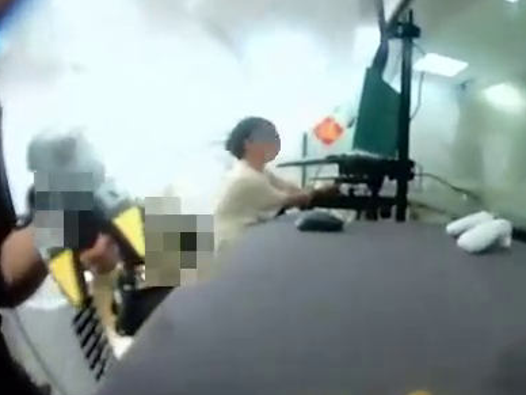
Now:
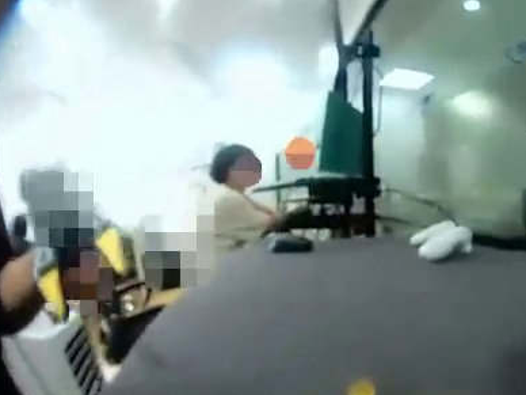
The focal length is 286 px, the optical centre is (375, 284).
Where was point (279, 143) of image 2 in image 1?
[308, 122]
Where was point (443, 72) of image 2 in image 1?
[483, 60]
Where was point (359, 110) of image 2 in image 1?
[397, 90]
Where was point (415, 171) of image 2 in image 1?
[448, 158]
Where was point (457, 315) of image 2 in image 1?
[502, 315]
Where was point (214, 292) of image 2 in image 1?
[235, 270]
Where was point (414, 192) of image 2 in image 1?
[446, 179]
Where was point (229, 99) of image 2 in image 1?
[258, 77]
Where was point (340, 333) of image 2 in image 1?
[378, 327]
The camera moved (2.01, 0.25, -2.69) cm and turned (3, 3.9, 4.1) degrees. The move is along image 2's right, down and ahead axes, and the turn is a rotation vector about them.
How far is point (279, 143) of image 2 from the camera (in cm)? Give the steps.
Same point in image 1: (308, 122)
Lens distortion: too large to triangulate
Depth ~ 340.2 cm
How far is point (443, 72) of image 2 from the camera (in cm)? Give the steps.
Same point in image 1: (483, 60)
Lens distortion: too large to triangulate
Depth ~ 83.2 cm
